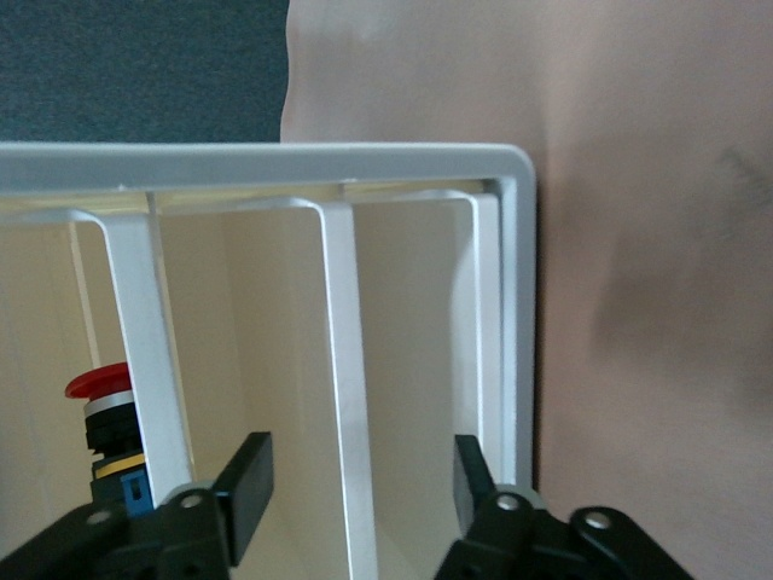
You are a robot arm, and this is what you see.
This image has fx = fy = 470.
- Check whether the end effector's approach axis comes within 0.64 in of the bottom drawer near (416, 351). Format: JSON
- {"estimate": false}
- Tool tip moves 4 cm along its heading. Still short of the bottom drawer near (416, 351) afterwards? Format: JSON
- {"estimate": true}
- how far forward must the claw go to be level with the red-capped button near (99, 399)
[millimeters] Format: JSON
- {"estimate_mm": 24}
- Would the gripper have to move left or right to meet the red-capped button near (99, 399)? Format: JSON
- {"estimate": "left"}
